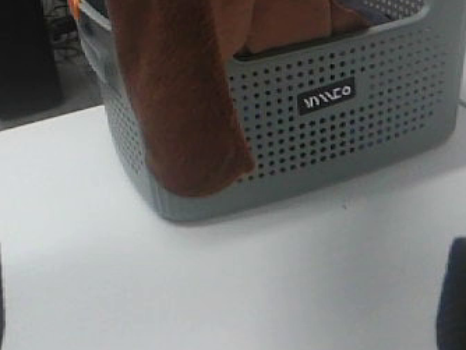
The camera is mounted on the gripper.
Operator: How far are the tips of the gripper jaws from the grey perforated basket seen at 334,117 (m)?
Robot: approx 0.424 m
